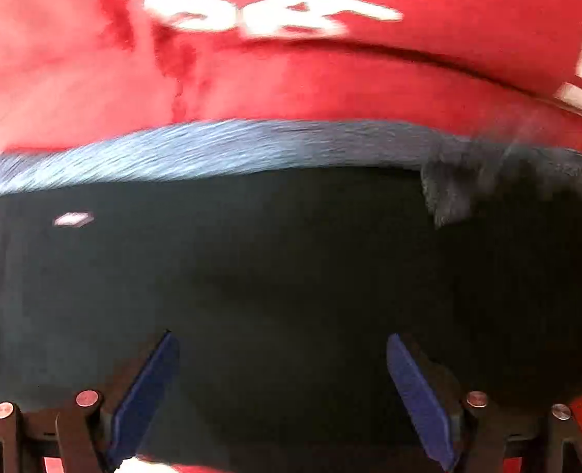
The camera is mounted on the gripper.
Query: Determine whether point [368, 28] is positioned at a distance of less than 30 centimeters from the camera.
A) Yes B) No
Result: A
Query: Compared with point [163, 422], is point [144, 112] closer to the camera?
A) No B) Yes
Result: A
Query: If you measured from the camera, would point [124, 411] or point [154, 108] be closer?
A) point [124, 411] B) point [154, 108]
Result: A
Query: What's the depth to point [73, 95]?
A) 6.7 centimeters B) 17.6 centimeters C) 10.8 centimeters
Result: B
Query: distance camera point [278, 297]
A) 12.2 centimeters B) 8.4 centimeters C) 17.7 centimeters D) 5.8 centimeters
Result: C
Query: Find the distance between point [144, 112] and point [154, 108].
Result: 0.9 centimeters
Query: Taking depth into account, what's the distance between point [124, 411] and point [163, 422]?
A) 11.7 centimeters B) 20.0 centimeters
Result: A
